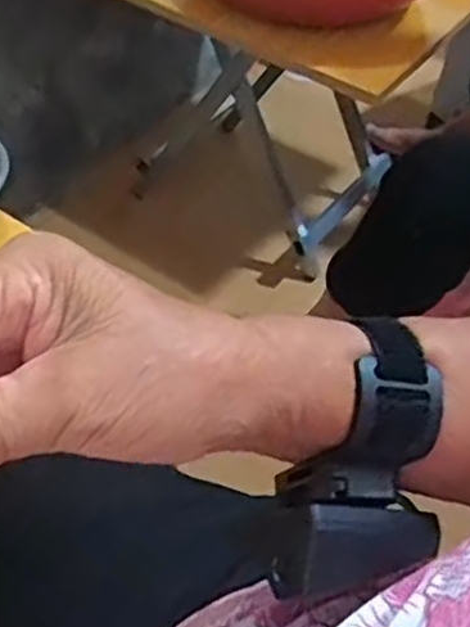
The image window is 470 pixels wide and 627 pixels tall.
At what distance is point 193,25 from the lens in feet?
2.879

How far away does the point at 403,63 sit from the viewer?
2.780 ft

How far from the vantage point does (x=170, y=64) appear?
4.193 feet

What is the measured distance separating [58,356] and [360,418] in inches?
4.23

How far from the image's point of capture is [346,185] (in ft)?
4.745

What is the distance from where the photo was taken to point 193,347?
24.9 centimetres

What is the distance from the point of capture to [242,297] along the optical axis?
131.7cm

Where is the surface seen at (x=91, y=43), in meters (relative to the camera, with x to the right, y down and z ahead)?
(-0.216, -0.407, 1.193)

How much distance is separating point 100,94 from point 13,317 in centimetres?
108.6

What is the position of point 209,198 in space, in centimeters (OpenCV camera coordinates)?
(-4.4, -20.0, 139.1)

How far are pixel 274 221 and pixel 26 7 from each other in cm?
53.2

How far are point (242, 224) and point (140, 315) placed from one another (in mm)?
1166

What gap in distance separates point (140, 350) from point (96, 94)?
3.558 ft

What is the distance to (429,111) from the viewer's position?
158.3 centimetres

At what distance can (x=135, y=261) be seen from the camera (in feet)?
4.233

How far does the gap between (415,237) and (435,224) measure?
0.028 m

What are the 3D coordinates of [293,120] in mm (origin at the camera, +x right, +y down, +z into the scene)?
(102, -343, 1427)

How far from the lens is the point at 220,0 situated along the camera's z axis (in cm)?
87.4
